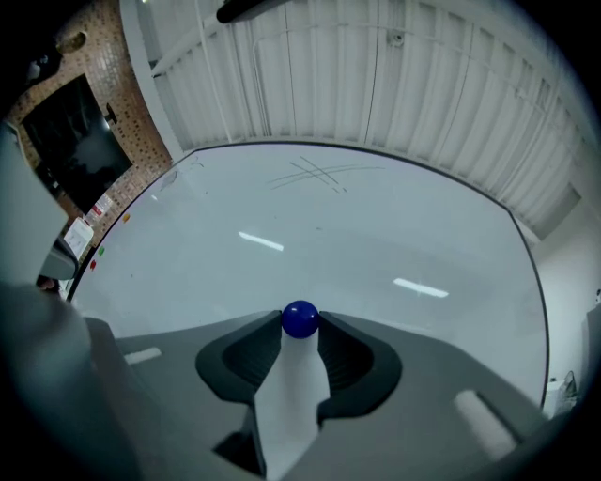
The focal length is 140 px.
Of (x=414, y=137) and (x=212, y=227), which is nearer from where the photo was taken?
(x=212, y=227)

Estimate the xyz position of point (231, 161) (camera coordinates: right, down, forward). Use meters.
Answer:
(-0.188, -0.210, 0.333)

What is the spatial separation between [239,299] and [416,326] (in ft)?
0.550

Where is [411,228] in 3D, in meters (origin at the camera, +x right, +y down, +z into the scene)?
(0.146, -0.013, 0.160)

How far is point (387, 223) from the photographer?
168 mm

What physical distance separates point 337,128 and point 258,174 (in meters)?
1.475

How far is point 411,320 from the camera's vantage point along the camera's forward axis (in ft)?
0.325

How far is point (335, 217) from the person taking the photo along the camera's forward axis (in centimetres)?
17.9

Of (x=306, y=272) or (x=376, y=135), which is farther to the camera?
(x=376, y=135)

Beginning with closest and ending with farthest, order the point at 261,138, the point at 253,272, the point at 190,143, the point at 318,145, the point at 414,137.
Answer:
the point at 253,272 < the point at 318,145 < the point at 414,137 < the point at 261,138 < the point at 190,143

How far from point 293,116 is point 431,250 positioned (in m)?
1.747

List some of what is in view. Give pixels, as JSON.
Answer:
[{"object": "blue magnet", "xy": [300, 318]}]

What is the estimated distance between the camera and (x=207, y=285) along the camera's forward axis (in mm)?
135

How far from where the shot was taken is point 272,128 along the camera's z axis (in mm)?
1401

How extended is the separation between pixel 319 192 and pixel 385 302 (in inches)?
6.82

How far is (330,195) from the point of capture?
0.206 metres

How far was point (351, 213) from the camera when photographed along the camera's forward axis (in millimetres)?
182

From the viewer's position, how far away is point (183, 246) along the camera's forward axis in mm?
170
